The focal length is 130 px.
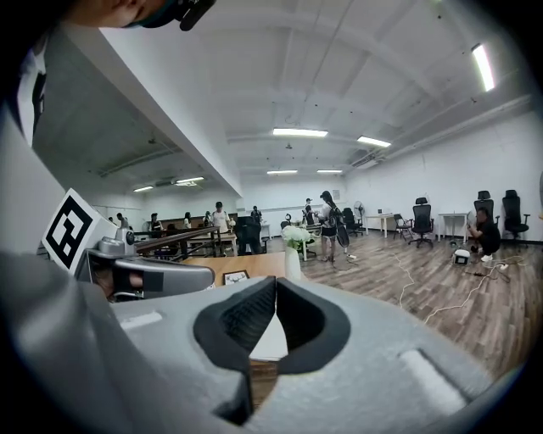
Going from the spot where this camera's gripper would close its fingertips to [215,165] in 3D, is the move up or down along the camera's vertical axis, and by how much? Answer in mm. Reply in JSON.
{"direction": "up", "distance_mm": 1089}

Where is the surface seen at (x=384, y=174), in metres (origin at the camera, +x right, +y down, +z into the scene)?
(4.102, -1.493, 3.814)

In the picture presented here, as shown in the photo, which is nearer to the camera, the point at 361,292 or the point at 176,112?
the point at 176,112

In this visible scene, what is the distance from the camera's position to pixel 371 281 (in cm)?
151.6

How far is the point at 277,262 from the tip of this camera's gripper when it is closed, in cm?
89.8

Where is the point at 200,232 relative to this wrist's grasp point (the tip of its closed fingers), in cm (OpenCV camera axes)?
(-106.5, 21.7, 158.0)

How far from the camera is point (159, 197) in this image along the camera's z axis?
4733 mm

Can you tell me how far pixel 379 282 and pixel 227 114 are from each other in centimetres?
444.7

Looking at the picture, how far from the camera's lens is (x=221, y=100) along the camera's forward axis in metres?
2.075

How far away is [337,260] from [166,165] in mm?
6119

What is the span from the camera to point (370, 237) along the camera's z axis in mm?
3913

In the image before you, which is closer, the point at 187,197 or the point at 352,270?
the point at 352,270

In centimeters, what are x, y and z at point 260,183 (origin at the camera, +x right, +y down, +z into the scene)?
(-69.4, -142.1, 582.6)

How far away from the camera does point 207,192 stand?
532.3 centimetres

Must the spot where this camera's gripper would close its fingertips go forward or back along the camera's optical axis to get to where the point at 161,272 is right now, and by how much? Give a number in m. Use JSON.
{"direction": "back", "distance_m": 0.022}

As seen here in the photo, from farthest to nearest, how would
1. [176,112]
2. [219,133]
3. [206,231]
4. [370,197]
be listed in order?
1. [370,197]
2. [219,133]
3. [206,231]
4. [176,112]

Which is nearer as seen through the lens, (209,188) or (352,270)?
(352,270)

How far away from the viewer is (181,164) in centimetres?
385.8

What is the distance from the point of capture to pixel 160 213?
15.530 feet

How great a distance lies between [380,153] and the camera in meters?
3.609

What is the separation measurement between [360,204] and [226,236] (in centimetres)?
551.2

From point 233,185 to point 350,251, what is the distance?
13.507 ft

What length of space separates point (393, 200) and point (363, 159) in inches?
77.59

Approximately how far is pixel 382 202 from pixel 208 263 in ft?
18.389

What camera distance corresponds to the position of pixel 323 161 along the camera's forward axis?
541.0 centimetres

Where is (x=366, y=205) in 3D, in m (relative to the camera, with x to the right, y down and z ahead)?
(3.918, -0.362, 4.781)

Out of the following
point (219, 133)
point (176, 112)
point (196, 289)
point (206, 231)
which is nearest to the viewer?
point (196, 289)
